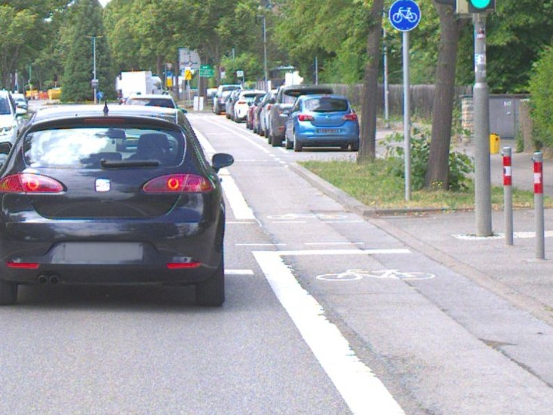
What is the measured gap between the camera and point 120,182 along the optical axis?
16455mm

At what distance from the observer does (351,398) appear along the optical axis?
12475 millimetres

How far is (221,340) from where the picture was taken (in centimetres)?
1550

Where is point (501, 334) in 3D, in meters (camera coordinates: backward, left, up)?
(-15.89, -1.46, -0.82)

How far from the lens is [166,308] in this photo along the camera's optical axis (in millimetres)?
17614

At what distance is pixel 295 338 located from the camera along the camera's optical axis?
1560 cm

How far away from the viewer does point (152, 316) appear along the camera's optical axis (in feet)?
55.7

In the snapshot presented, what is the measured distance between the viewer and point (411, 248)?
2467 centimetres

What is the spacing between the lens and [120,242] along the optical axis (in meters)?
16.3

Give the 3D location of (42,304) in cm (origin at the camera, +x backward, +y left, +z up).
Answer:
(-1790, 172, -71)

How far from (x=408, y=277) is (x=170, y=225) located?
478cm

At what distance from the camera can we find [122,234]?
53.5 feet

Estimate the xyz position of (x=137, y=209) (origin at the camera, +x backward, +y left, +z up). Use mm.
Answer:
(-16274, 934, -12)

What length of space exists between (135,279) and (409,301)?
2867 mm
